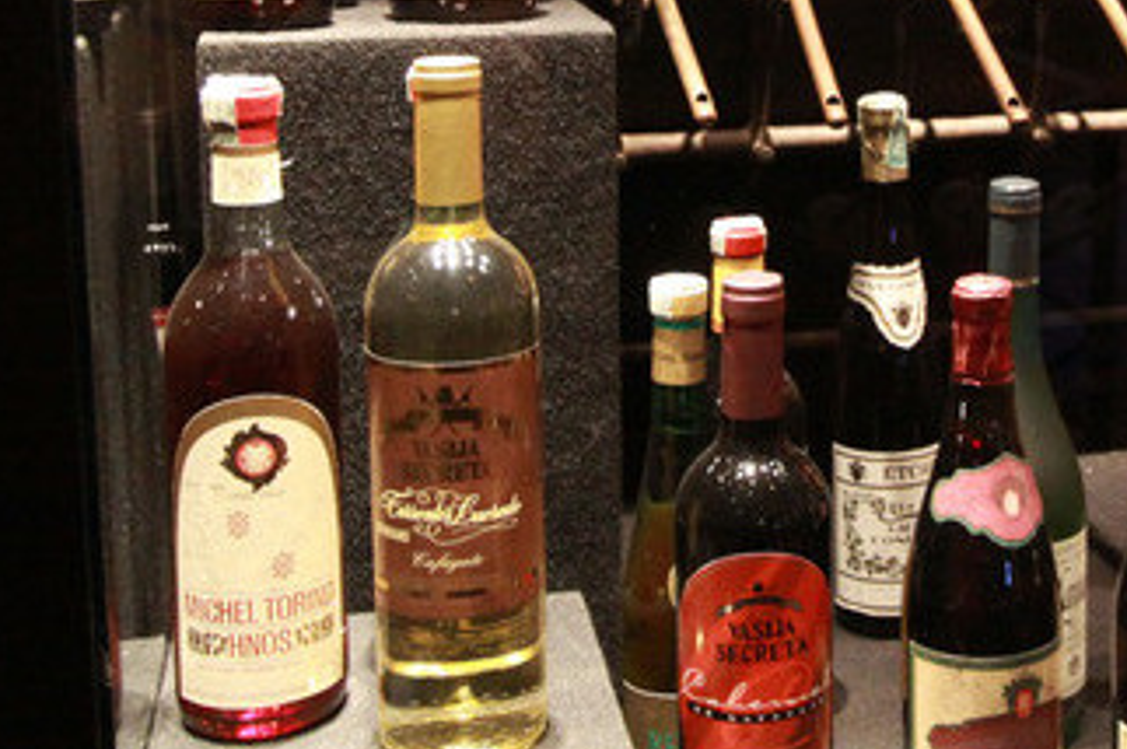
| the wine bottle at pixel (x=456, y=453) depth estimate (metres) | 0.969 |
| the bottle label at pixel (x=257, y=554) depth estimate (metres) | 0.973 |
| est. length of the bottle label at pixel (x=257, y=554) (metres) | 0.132 |
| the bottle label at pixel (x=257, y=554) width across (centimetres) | 7.0 |
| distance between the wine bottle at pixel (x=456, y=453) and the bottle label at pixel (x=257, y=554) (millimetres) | 95 |
